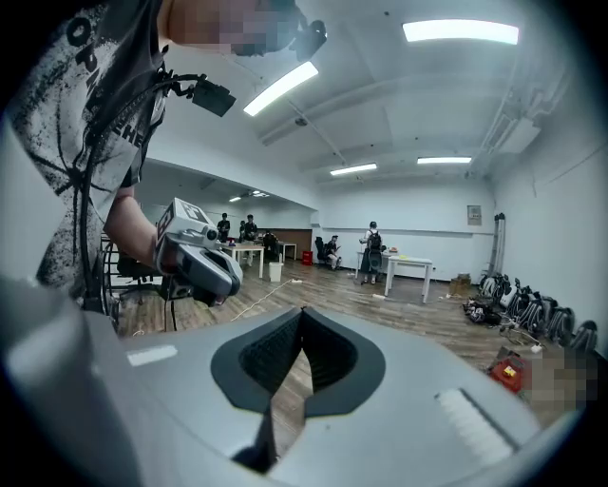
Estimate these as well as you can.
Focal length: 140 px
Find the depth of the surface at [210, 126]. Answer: about 2.18m
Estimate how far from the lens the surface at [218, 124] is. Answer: about 2.28m
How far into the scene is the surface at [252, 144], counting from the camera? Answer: about 2.99m
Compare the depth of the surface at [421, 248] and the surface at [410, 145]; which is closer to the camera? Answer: the surface at [410, 145]
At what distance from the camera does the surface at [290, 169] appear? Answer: about 4.01m
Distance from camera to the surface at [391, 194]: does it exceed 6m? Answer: no
